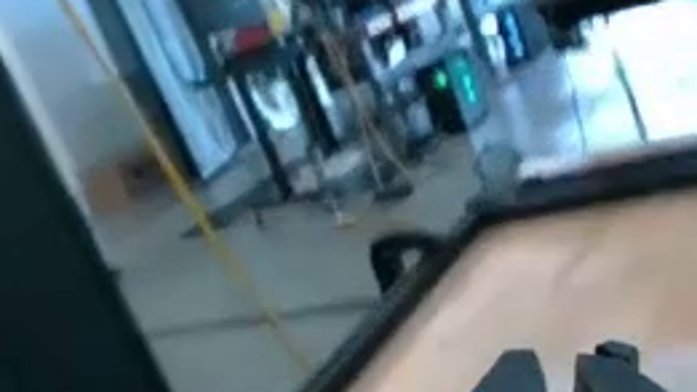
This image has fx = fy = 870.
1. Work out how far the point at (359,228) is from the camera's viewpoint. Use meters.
3.763 meters
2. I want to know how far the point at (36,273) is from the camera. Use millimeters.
2242 millimeters
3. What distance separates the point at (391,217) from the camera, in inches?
143.5 inches
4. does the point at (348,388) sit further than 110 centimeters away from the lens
no
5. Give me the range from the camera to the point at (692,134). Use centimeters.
77.7 centimeters
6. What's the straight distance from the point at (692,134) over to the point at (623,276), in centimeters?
25.5 centimeters
